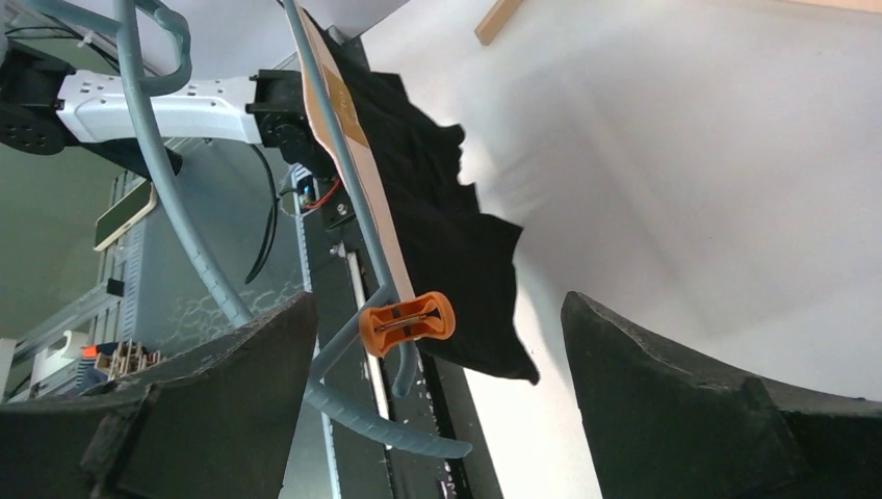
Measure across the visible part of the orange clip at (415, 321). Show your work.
Actual span ≈ 3.3 cm
Opposite edges: (361, 336), (453, 312)
Span in the image = √((453 - 361)² + (336 - 312)²) = 95 px
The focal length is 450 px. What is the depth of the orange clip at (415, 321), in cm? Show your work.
Depth = focal length × actual span / span in the image = 450 × 3.3 / 95 = 15.6 cm
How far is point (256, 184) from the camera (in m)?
0.69
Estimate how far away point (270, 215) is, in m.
0.64
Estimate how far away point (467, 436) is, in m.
0.41
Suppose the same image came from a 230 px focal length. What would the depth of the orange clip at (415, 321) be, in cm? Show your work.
Depth = focal length × actual span / span in the image = 230 × 3.3 / 95 = 8.0 cm
